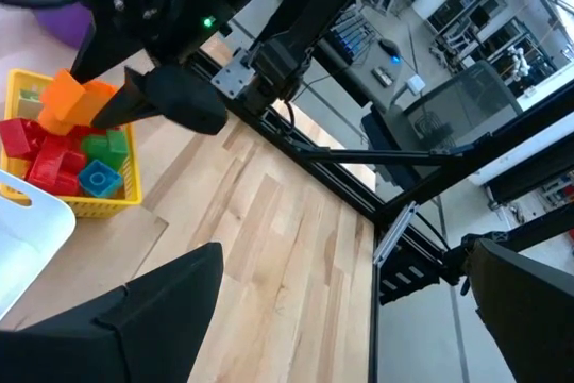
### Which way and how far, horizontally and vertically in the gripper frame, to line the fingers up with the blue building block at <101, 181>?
Left: 22.9 cm; down: 5.2 cm.

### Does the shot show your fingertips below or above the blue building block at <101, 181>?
Below.

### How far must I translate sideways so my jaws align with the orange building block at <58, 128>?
Left: 25.0 cm.

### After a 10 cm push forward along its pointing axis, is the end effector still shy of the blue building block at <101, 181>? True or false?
True.

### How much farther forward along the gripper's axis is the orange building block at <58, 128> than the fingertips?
Around 22.5 cm.

